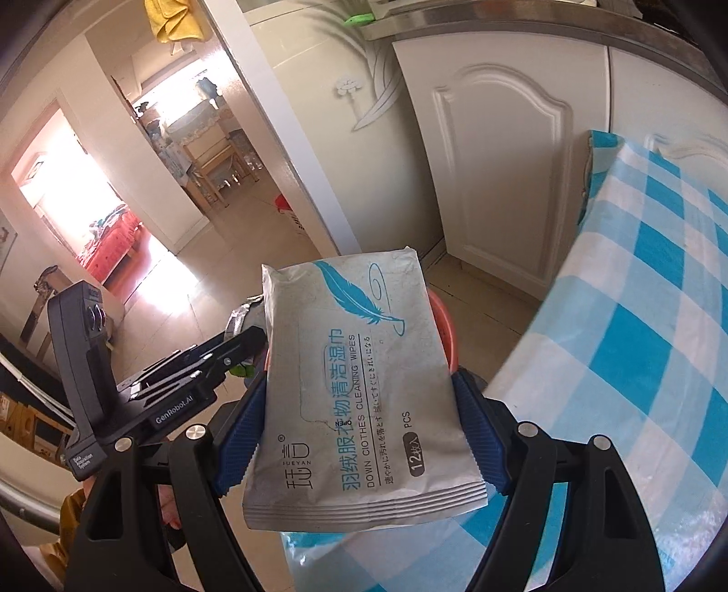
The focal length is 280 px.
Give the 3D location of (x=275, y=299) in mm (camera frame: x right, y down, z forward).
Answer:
(-43, -1, 129)

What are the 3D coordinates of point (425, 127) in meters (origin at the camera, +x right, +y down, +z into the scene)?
(0.131, -0.386, 0.526)

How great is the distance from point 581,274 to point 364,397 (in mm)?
172

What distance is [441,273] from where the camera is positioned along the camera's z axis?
3.080ft

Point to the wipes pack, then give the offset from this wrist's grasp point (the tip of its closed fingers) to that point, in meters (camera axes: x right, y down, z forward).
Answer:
[360, 387], offset (-0.003, -0.003, -0.024)

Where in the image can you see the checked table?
(646, 342)

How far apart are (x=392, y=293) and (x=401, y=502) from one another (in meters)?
0.092

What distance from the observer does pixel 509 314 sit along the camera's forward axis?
766 millimetres

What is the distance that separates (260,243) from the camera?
5.064 feet

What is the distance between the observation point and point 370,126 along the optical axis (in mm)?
565

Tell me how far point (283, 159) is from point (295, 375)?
0.506 meters

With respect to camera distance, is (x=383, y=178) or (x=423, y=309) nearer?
(x=423, y=309)

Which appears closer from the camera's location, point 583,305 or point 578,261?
point 583,305

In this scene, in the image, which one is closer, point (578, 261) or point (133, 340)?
point (578, 261)

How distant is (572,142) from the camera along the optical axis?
0.304 m

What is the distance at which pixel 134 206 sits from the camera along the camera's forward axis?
63.89 inches

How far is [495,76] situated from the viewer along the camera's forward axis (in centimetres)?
31.4

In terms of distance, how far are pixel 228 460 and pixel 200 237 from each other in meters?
2.425

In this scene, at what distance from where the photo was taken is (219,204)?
7.275 feet
